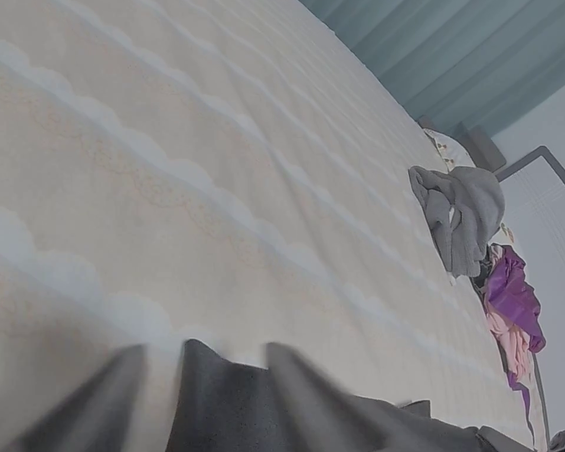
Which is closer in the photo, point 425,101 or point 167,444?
point 167,444

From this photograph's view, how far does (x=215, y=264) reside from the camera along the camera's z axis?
0.139 meters

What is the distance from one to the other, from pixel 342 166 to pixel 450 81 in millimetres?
1529

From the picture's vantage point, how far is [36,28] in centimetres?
11.1

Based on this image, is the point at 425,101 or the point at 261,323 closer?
the point at 261,323

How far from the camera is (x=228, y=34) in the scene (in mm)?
282

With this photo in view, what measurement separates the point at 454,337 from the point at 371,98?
556 millimetres

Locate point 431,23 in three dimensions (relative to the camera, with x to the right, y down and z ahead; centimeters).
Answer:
(73.7, -89.4, 122.1)

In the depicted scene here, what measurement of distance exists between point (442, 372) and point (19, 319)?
344mm

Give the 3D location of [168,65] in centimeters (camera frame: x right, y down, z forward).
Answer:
(-7.3, -10.8, 18.0)

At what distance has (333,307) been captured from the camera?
7.59 inches

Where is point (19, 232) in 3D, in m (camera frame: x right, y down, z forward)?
(-0.086, 0.004, 0.078)

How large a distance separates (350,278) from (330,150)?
145 mm

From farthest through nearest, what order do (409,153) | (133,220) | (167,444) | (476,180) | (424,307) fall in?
(409,153), (476,180), (424,307), (133,220), (167,444)

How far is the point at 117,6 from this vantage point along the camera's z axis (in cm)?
17.0

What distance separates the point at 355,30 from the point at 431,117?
652 mm

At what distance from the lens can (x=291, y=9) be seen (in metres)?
0.669

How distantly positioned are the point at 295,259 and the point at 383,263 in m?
0.127

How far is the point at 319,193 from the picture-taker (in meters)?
0.248

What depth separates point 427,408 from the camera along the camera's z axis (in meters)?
0.157

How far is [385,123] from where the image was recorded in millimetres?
650

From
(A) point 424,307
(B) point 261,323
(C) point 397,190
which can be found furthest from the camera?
(C) point 397,190

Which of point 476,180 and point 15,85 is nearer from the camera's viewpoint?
point 15,85
